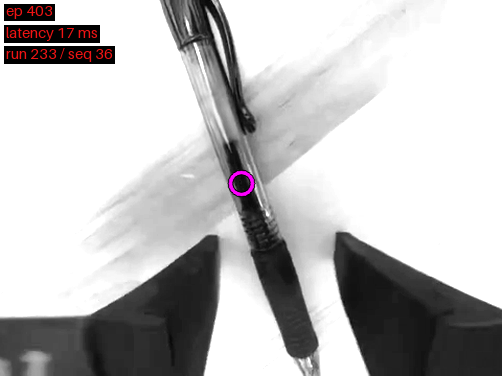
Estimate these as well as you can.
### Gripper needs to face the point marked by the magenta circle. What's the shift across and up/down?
0.4 inches left; 1.1 inches up

